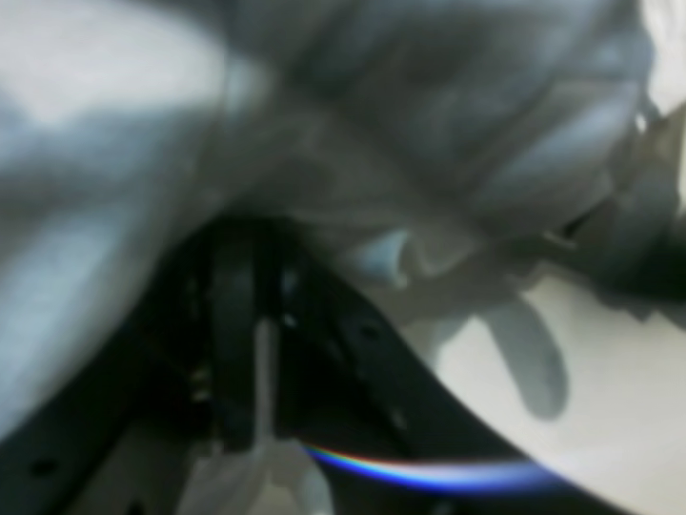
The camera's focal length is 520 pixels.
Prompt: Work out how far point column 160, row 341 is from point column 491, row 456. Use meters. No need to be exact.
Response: 0.05 m

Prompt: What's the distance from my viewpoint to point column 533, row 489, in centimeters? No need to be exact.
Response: 6 cm

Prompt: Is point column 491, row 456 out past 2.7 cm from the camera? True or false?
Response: true

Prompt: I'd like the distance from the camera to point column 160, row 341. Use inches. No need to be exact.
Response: 3 in

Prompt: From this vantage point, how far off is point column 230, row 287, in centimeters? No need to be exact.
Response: 9 cm

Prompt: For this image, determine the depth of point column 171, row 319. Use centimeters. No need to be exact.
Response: 8 cm

